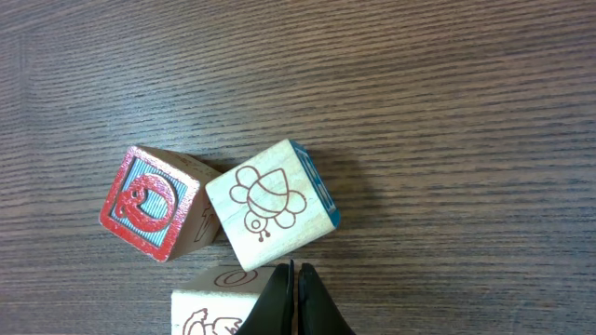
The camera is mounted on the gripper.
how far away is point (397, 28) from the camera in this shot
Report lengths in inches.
About 4.4 inches.
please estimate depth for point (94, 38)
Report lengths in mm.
About 142 millimetres.
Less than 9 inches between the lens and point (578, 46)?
Yes.
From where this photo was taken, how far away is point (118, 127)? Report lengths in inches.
About 5.4 inches.
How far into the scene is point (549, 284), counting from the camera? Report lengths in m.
About 0.098 metres.
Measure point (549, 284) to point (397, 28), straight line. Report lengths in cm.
About 10.2 centimetres.
